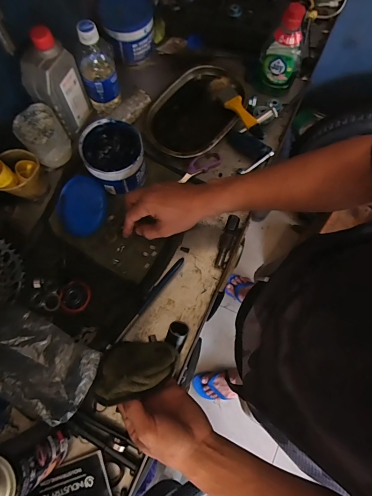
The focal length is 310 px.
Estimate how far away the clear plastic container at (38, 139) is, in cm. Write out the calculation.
Edge pixels: (24, 110), (65, 164)
Actual span ~ 11.8 cm
Apparent span = sqrt((65 - 24)**2 + (164 - 110)**2) = 68 px
Depth = focal length * actual span / apparent span = 310 * 11.8 / 68 = 53.8 cm
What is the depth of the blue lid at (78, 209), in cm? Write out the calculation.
Edge pixels: (81, 175), (81, 237)
Actual span ~ 10.8 cm
Apparent span = 237 - 175 = 62 px
Depth = focal length * actual span / apparent span = 310 * 10.8 / 62 = 54.0 cm
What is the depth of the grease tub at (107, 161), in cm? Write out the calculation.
Edge pixels: (111, 119), (112, 194)
Actual span ~ 13.1 cm
Apparent span = sqrt((112 - 111)**2 + (194 - 119)**2) = 75 px
Depth = focal length * actual span / apparent span = 310 * 13.1 / 75 = 54.1 cm
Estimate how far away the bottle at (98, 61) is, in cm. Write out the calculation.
Edge pixels: (88, 19), (105, 114)
Actual span ~ 17.1 cm
Apparent span = sqrt((105 - 88)**2 + (114 - 19)**2) = 97 px
Depth = focal length * actual span / apparent span = 310 * 17.1 / 97 = 54.6 cm
